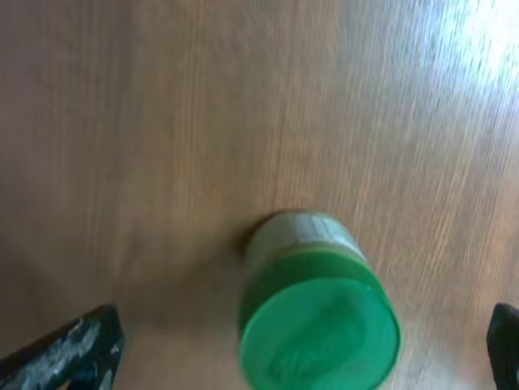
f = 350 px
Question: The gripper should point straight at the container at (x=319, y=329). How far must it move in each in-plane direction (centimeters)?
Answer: Right 0.4 centimetres, down 3.4 centimetres.

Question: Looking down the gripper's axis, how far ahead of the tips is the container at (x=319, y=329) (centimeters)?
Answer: 3.1 centimetres.

